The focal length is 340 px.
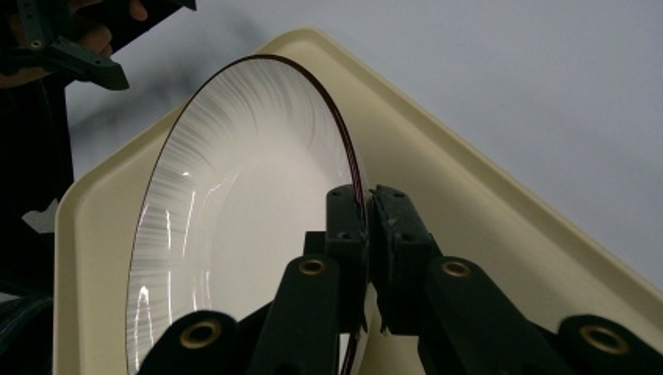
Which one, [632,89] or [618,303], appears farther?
[632,89]

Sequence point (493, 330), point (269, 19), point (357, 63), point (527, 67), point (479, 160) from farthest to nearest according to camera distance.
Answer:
point (269, 19), point (357, 63), point (527, 67), point (479, 160), point (493, 330)

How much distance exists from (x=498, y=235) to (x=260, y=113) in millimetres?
134

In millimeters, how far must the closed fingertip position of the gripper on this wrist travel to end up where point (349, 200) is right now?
18

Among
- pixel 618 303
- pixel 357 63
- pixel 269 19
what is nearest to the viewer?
pixel 618 303

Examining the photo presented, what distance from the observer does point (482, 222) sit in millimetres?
167

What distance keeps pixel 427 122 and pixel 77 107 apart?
0.427 m

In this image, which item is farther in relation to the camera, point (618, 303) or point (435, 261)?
point (618, 303)

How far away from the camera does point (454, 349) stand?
0.052 m

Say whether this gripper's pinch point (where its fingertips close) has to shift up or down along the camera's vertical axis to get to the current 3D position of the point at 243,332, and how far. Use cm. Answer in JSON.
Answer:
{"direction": "down", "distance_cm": 1.9}

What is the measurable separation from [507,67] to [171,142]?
0.213 m

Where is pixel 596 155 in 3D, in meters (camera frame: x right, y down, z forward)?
(0.131, -0.016, 0.167)

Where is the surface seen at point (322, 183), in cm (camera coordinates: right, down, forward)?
(-0.4, -0.2, 16.1)

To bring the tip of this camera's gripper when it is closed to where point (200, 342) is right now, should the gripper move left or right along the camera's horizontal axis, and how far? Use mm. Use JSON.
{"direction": "left", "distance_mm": 30}

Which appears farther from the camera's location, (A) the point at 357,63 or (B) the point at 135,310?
(A) the point at 357,63

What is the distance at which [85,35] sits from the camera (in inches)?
11.33

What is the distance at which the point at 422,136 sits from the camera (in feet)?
0.668

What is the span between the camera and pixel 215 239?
20.4 cm

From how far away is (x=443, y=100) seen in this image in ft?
0.713

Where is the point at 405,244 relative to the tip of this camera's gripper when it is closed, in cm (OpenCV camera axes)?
(0.7, 0.6, -4.0)

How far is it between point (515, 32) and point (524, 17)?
0.046ft

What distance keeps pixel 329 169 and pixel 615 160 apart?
13.8 centimetres

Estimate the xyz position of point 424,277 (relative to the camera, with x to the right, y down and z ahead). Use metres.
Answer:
(0.019, 0.019, 0.071)

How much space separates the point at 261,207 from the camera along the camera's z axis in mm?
186

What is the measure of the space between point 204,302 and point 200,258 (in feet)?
0.084

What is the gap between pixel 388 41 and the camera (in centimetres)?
26.6

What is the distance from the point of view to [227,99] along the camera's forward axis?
0.187 metres
